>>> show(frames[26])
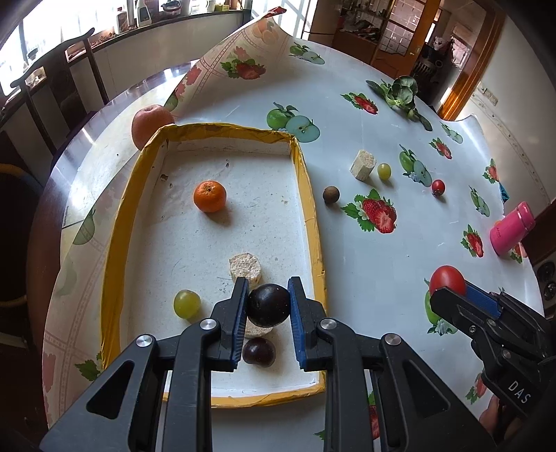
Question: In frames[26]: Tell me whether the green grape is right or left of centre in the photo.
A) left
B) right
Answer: A

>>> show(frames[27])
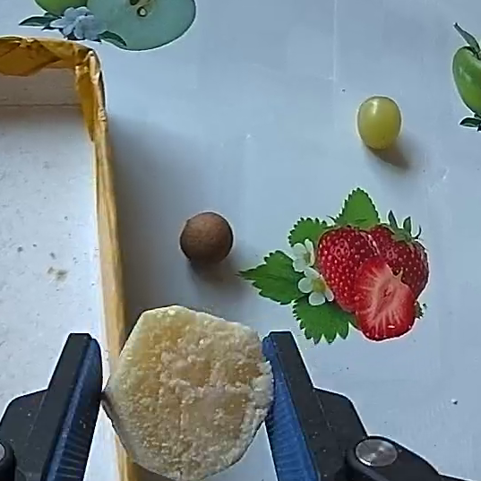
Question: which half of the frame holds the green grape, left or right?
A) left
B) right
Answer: B

